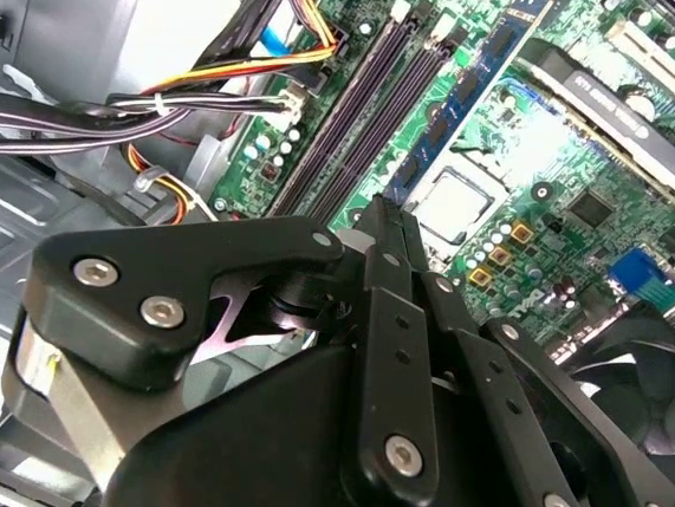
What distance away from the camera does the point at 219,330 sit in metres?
0.101

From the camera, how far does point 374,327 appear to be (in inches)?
3.40

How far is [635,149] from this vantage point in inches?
6.99

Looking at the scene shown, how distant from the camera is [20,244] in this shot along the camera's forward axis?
199mm

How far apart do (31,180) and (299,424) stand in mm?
302

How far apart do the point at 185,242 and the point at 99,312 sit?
0.025 metres

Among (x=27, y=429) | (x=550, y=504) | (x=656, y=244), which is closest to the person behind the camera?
(x=550, y=504)

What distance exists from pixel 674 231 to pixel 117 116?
11.78 inches

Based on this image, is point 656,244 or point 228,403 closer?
point 228,403

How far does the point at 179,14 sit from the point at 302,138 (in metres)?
0.096

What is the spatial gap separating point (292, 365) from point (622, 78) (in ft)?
0.778

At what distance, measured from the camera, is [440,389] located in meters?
0.090

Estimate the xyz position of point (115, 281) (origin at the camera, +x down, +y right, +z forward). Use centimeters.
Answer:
(0.5, -3.5, 7.5)

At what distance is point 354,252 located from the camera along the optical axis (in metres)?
0.124

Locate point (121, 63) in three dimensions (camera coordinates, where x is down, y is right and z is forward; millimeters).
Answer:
(-112, -127, 279)

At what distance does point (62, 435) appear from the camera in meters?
0.081

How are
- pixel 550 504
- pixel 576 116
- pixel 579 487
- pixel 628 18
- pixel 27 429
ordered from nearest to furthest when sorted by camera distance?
pixel 550 504, pixel 579 487, pixel 576 116, pixel 628 18, pixel 27 429

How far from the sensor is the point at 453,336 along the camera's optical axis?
101 mm

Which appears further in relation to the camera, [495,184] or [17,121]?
[495,184]

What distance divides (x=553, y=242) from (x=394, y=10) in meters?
0.161

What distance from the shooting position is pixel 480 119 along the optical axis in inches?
9.81

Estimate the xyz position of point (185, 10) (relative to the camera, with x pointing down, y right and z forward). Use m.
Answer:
(-0.134, -0.084, 0.260)

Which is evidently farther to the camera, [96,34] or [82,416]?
[96,34]
